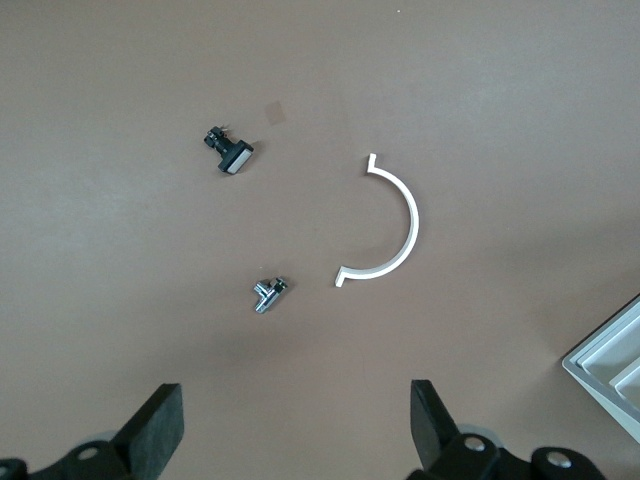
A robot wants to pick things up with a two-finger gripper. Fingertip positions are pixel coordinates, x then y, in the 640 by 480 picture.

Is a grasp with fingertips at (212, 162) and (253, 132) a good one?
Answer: Yes

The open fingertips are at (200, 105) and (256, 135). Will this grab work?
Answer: No

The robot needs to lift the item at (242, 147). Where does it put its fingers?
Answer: [[215, 176], [247, 130]]

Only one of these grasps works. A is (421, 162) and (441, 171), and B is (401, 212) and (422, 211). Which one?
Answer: B

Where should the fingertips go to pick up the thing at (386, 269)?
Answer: [[400, 233], [421, 239]]

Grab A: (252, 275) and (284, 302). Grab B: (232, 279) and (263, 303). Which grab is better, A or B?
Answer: A

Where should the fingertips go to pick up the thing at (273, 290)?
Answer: [[251, 278], [280, 304]]

